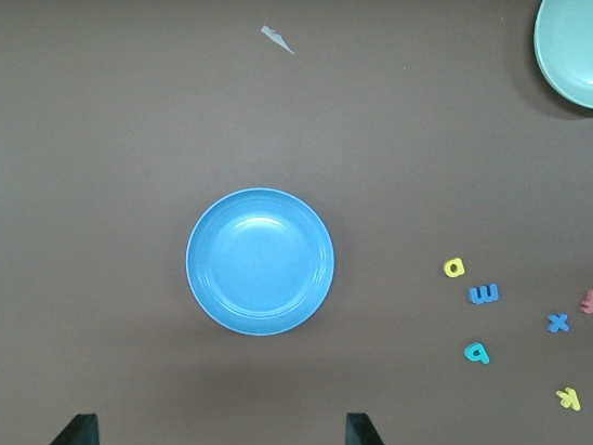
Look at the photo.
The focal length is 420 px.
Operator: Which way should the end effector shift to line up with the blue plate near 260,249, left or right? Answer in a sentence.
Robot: Relative to the end effector, the blue plate near 260,249 falls on the right.
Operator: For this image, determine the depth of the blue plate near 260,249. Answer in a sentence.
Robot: In this image, the depth of the blue plate near 260,249 is roughly 57.7 centimetres.
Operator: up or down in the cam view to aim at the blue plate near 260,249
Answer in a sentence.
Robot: In my own camera frame, to point at the blue plate near 260,249 I have to go up.
